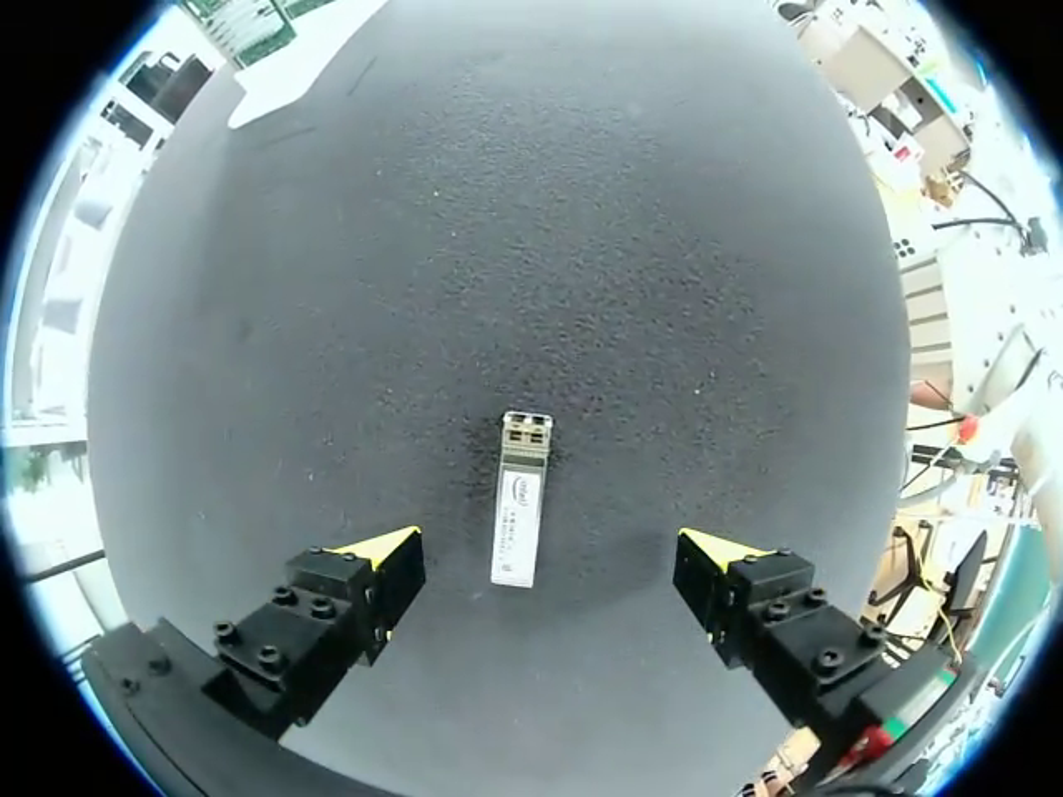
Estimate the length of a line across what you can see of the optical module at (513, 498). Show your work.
Physical span ≈ 1.3 cm
Edge pixels: (497, 497), (542, 501)
Span in pixels = √((542 − 497)² + (501 − 497)²) = 45 px
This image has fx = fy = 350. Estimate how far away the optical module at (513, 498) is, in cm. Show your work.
Depth = focal length × physical span ÷ span in pixels = 350 × 1.3 ÷ 45 = 10.1 cm
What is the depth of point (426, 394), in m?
0.103
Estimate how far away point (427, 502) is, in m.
0.102
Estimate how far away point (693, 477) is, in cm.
10.4
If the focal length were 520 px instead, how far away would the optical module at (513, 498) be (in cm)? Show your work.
Depth = focal length × physical span ÷ span in pixels = 520 × 1.3 ÷ 45 = 15.0 cm
